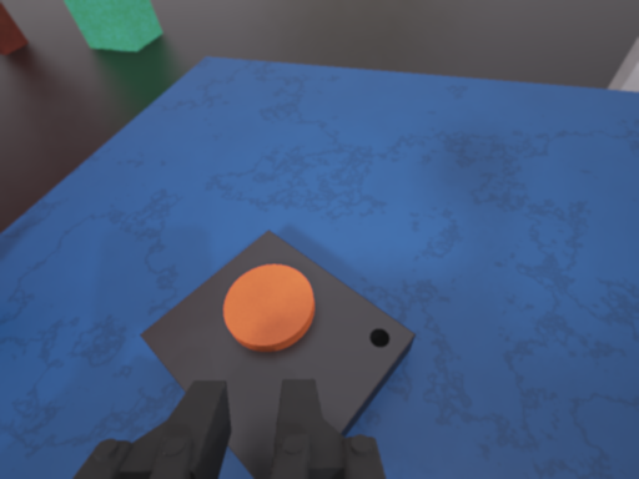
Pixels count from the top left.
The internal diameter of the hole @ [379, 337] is 0.9 centimetres.
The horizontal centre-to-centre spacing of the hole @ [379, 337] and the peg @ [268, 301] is 5.2 centimetres.
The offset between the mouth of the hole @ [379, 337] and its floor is 1.5 centimetres.
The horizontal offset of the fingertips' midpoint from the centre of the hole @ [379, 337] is 5.6 centimetres.
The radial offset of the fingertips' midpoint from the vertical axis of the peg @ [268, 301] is 5.2 centimetres.
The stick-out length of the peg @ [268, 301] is 0.7 centimetres.
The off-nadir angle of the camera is 39°.
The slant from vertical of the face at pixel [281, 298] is 90°.
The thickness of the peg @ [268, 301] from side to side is 4.2 centimetres.
